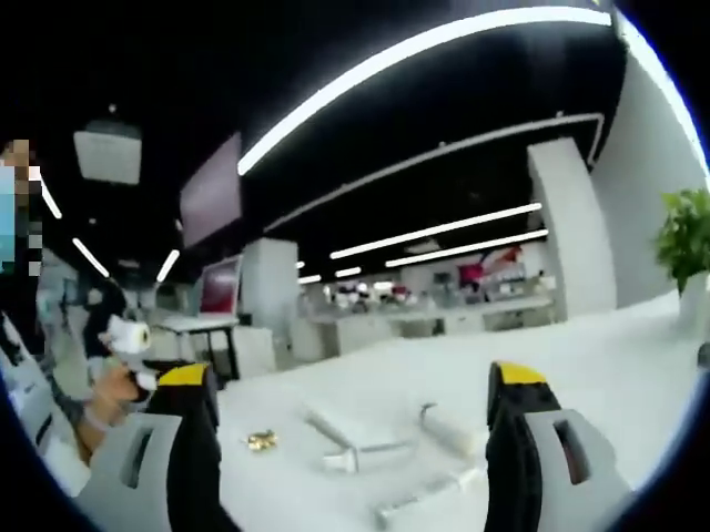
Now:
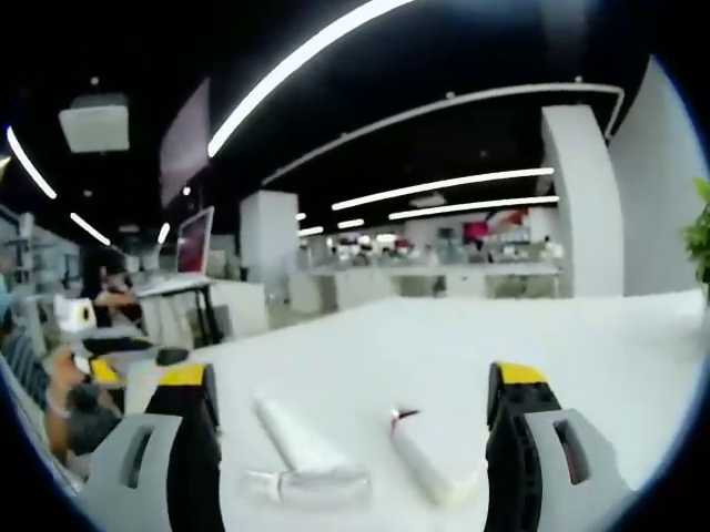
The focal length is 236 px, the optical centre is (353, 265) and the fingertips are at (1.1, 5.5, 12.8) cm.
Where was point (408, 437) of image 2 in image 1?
[434, 418]
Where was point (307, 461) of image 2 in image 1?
[360, 441]
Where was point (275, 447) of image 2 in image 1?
[329, 437]
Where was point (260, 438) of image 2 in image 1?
[315, 435]
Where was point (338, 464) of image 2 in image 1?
[384, 442]
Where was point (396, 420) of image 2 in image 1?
[423, 411]
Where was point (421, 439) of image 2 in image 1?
[444, 416]
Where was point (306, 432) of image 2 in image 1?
[354, 426]
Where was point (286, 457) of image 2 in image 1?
[342, 442]
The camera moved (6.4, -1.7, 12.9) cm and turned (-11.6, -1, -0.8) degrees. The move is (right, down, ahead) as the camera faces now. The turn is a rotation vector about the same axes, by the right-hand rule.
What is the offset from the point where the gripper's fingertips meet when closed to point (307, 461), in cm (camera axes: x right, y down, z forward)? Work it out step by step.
Match in image 1: (360, 441)
Lens distortion: too large to triangulate
Depth by eye ≈ 19.0 cm
Right of the camera ≈ -5.0 cm
Down from the camera ≈ 21.7 cm
From the fingertips = (right, down, depth) − fingertips = (-5.0, 21.7, 19.0) − (1.1, 5.5, 12.8) = (-6.1, 16.2, 6.2) cm
Between the fingers? no
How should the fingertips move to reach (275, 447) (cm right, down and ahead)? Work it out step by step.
Match in image 1: (329, 437)
Lens distortion: too large to triangulate
Depth by eye ≈ 21.8 cm
Right of the camera ≈ -9.7 cm
Down from the camera ≈ 22.7 cm
From the fingertips = (right, down, depth) − fingertips = (-9.7, 22.7, 21.8) − (1.1, 5.5, 12.8) = (-10.8, 17.2, 9.0) cm
Between the fingers? no
